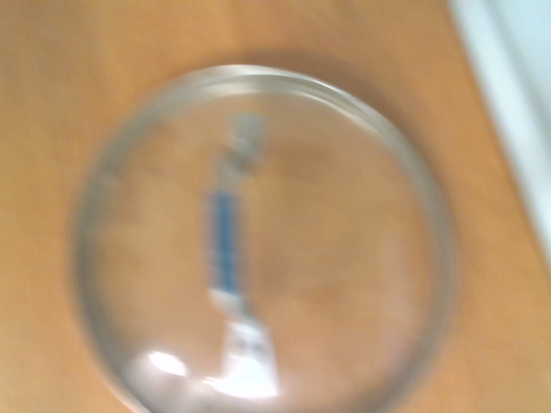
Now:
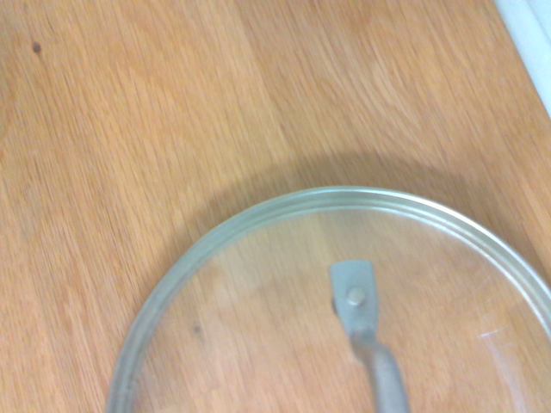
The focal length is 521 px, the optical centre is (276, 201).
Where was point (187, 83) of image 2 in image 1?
out of view
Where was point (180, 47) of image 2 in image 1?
out of view
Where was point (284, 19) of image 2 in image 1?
out of view
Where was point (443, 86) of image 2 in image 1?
[371, 1]
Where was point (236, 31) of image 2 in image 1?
out of view
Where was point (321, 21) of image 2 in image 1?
out of view
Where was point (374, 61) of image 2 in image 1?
out of view
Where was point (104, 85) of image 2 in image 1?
out of view
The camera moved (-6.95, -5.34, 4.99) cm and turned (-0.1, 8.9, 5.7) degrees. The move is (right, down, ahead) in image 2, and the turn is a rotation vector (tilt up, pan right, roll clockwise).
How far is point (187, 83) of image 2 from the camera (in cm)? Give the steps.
Same point in image 1: out of view, so can't triangulate
Depth ~ 20.2 cm
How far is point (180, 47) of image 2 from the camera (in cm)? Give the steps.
Same point in image 1: out of view, so can't triangulate
Depth ~ 20.4 cm
